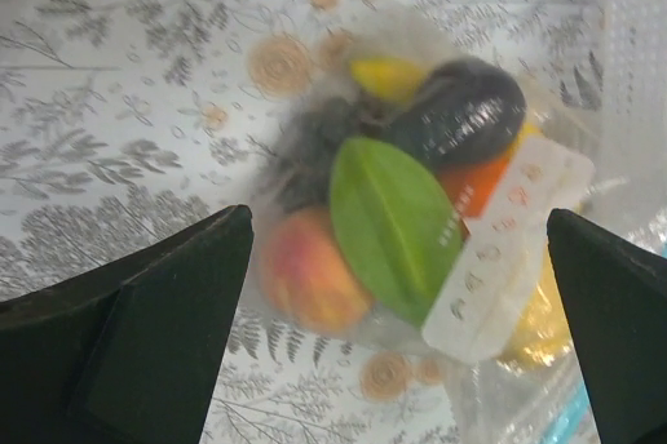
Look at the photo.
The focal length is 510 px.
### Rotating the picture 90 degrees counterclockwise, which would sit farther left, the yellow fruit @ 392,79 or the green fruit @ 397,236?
the yellow fruit

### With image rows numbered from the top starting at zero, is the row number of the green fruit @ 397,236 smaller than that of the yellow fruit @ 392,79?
no

